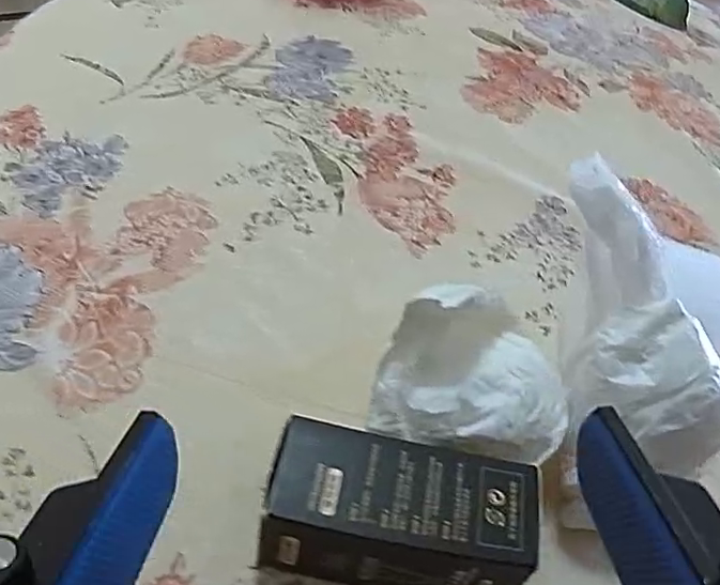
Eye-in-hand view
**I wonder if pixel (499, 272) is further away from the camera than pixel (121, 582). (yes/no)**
Yes.

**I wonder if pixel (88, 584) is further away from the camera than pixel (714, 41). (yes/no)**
No.

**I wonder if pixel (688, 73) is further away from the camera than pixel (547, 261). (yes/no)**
Yes.

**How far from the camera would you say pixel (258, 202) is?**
348 millimetres.

